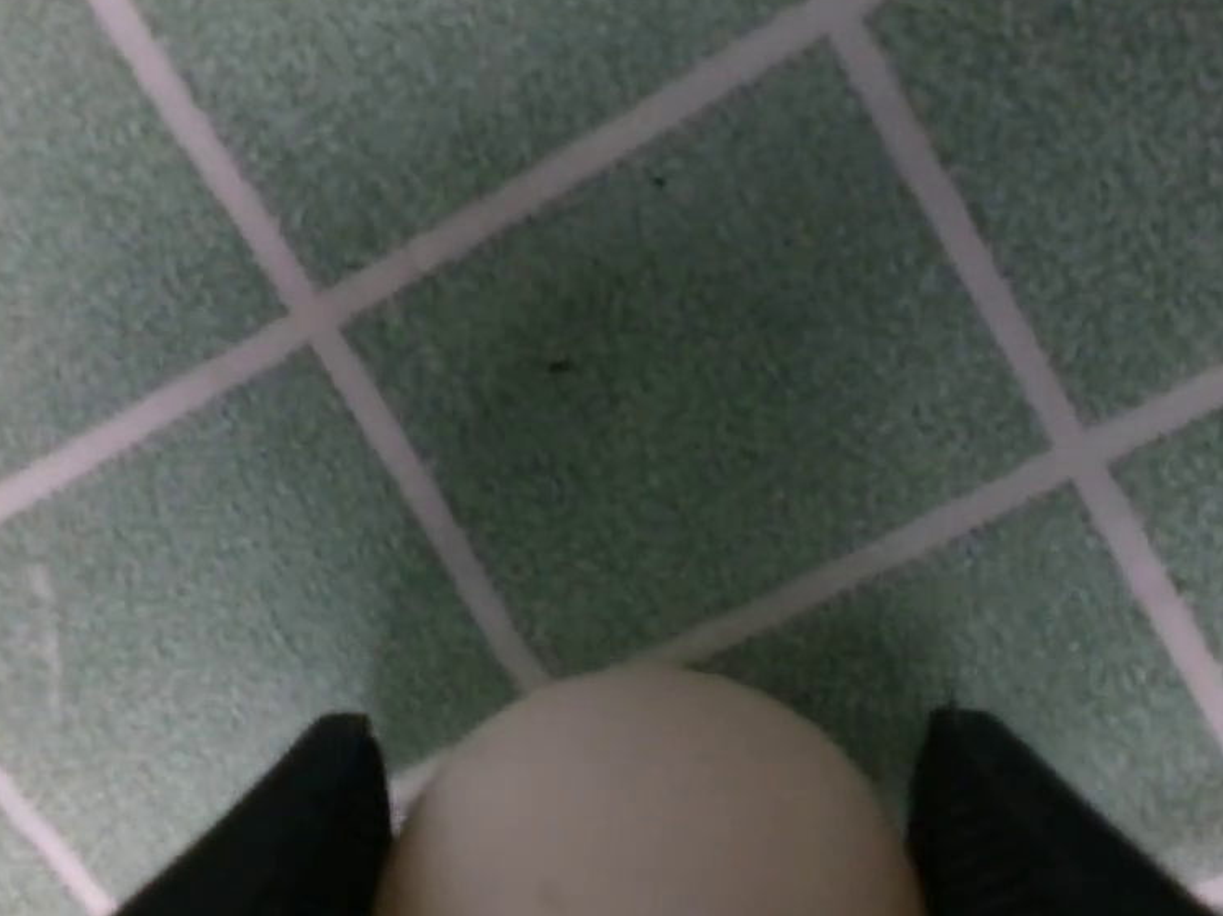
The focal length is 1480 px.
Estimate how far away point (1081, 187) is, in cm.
11.1
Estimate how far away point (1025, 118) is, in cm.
11.0
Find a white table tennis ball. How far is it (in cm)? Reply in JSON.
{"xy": [650, 875], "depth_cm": 9.4}
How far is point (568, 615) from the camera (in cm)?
12.3
